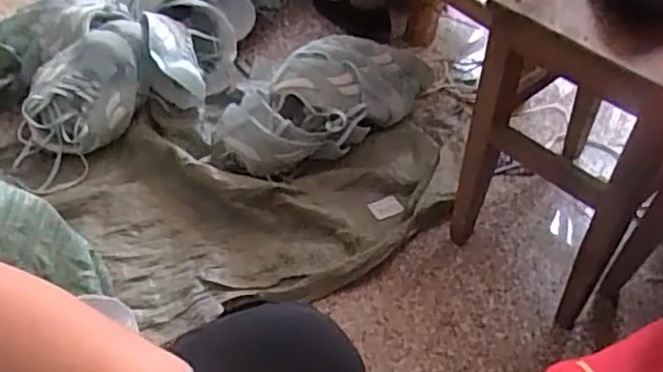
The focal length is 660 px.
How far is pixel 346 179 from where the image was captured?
3.524ft

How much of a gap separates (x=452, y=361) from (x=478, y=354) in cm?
3.8

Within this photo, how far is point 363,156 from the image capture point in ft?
3.65

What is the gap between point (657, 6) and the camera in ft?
2.03

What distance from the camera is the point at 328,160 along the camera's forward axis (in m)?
1.11

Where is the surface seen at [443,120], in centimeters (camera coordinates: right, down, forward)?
(20.1, -11.9, 118.7)

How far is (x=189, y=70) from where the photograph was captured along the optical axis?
114.1 cm

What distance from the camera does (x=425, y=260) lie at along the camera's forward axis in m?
0.99

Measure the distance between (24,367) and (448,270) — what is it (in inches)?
29.77

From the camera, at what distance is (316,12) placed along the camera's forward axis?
4.711ft

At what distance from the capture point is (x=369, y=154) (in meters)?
1.11

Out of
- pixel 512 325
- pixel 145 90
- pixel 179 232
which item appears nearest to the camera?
pixel 512 325

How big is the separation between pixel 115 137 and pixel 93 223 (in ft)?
0.60

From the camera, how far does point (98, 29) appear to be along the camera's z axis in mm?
1169

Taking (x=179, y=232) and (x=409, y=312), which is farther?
(x=179, y=232)

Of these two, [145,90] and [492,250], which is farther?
[145,90]

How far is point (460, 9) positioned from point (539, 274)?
53.8 centimetres

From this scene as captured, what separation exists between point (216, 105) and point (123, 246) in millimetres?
342

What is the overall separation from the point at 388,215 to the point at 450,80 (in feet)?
1.17

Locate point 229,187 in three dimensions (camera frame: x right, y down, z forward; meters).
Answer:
(-0.162, 0.002, 1.048)

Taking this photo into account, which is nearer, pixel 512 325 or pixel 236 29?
pixel 512 325

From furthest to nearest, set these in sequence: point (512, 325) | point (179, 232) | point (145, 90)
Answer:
point (145, 90), point (179, 232), point (512, 325)

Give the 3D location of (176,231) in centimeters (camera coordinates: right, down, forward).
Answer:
(-24.5, 7.2, 104.1)
